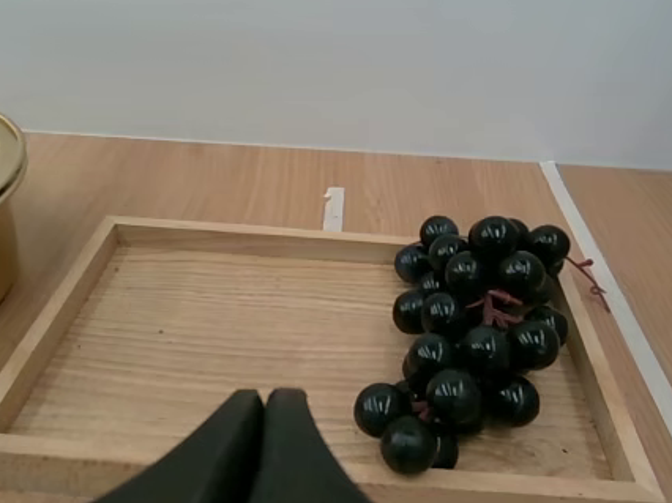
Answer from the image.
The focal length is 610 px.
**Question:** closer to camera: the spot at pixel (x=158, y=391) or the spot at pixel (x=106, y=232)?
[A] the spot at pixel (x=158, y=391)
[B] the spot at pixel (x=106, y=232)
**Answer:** A

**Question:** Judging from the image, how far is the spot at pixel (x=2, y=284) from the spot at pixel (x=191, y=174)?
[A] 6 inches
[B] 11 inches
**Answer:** A

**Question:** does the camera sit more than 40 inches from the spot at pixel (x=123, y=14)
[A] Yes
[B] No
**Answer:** B

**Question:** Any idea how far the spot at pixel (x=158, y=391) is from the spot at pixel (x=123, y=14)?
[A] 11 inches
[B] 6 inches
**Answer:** A

